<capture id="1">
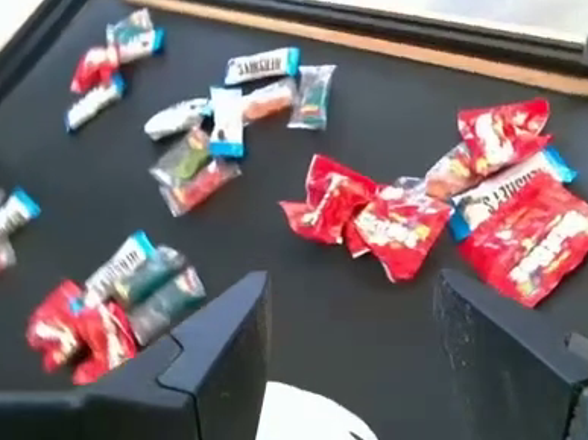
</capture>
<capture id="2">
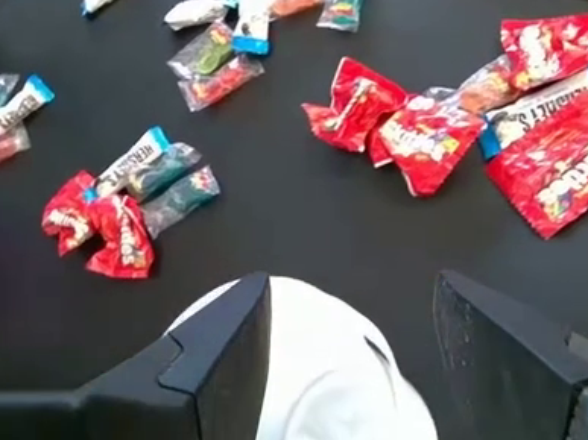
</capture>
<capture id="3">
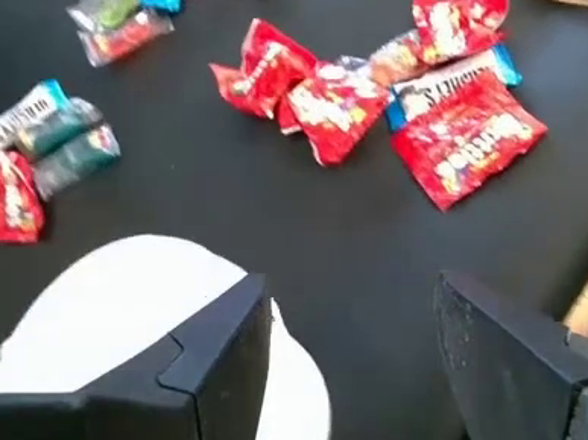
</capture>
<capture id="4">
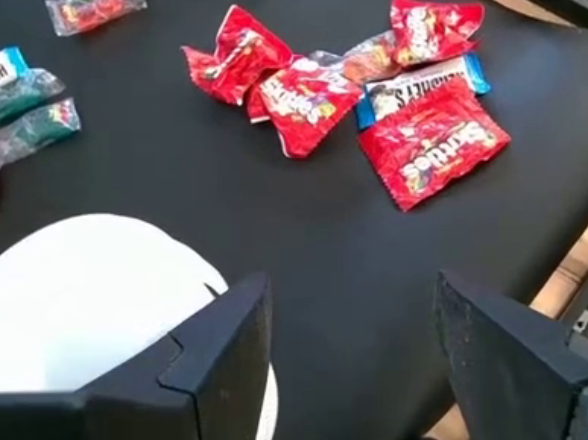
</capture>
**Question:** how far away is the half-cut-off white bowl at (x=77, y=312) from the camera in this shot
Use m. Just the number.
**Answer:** 0.270

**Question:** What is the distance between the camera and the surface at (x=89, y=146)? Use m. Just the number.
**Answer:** 0.377

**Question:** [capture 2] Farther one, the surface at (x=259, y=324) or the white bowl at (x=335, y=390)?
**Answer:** white bowl at (x=335, y=390)

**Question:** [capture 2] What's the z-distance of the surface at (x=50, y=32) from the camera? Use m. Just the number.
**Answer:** 0.588

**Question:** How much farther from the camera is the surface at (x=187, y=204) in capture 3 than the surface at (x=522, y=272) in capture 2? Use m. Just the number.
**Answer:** 0.064

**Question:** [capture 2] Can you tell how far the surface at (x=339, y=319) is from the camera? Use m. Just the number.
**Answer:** 0.249

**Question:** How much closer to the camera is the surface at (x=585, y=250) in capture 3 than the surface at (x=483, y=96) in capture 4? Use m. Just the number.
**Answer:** 0.049

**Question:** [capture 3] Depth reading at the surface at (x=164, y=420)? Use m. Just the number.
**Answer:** 0.048

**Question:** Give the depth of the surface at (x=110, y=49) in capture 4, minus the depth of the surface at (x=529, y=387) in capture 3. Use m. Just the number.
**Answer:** 0.335

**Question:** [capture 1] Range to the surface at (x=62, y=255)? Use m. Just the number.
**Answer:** 0.519

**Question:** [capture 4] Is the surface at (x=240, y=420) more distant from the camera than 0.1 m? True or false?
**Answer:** False.

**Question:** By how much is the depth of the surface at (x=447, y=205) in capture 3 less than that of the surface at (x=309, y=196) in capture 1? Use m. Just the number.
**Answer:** 0.116

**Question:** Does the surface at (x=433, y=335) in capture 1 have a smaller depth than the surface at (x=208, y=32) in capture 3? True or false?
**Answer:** True.

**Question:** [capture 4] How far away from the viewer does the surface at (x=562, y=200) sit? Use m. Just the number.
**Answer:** 0.302

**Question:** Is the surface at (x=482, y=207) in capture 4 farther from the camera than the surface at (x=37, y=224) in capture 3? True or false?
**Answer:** False.

